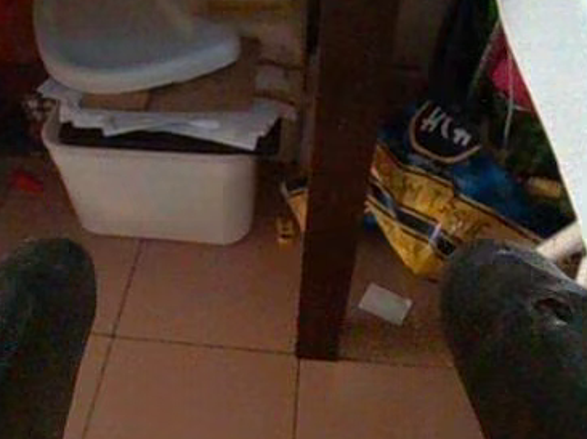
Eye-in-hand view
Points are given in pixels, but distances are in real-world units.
* **distance from the spot at pixel (113,189) to the spot at pixel (486,204):** 556 millimetres
* **the spot at pixel (113,189) depth estimate:** 1006 millimetres
* **Euclidean distance the spot at pixel (193,295) to the spot at pixel (502,204):** 466 millimetres
* **depth difference (the spot at pixel (198,226) farther than the spot at pixel (141,56)):** 138 millimetres
* **sensor-to-spot at pixel (193,295) distance:** 985 millimetres
* **Euclidean distance the spot at pixel (198,226) to the spot at pixel (141,56):** 283 millimetres
* **distance from camera to the spot at pixel (148,292):** 982 millimetres
